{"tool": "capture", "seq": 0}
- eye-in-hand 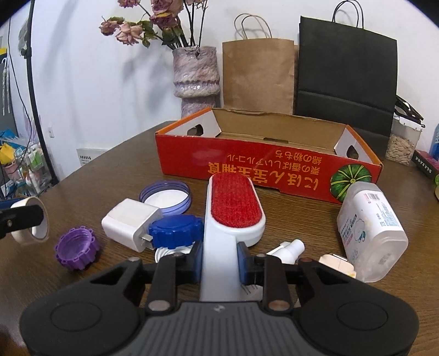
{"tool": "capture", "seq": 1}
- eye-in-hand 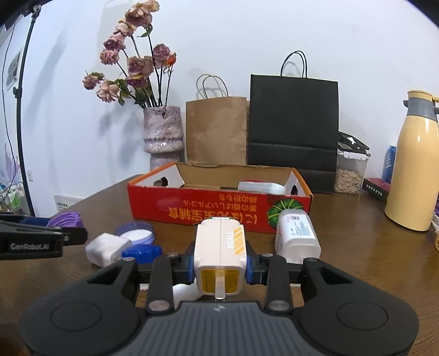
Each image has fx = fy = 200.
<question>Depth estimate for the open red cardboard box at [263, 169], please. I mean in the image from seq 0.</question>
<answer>Roughly 25.9cm from the viewpoint.</answer>
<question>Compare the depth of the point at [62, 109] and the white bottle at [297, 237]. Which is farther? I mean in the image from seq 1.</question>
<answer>That's the point at [62, 109].</answer>
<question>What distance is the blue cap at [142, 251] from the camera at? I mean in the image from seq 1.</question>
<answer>22.2cm.</answer>
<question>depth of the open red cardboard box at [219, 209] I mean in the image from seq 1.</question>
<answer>That's 32.8cm.</answer>
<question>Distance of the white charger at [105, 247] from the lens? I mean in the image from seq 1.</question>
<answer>The white charger at [105, 247] sits about 22.9cm away.</answer>
